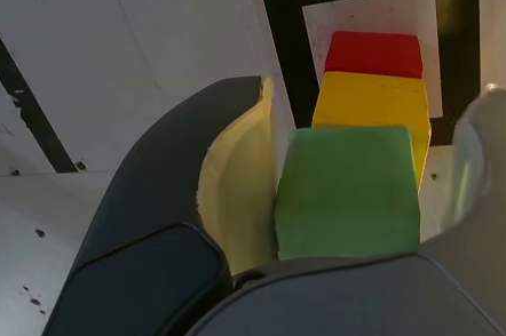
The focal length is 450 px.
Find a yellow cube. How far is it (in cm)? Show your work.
Location: (354, 100)
Edge pixels: (316, 109), (429, 134)
Span in the image = √((429 - 316)² + (134 - 109)²) = 116 px
Real span ≈ 4.1 cm
Distance from the camera = focal length · real span / span in the image = 450 · 4.1 / 116 = 15.9 cm
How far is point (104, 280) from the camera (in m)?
0.07
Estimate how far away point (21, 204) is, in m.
0.36
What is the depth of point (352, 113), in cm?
16.4
